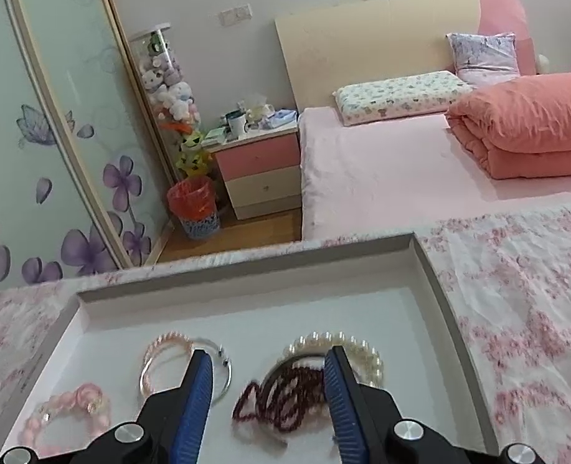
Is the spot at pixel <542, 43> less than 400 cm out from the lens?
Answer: Yep
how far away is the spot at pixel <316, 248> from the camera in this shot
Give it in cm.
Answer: 31.3 cm
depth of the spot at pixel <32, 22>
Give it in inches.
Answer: 47.0 in
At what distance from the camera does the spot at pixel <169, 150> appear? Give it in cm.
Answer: 211.8 cm
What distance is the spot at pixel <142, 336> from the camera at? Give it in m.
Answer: 0.314 m
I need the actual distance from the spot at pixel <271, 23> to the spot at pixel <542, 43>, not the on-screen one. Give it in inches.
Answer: 65.9 in
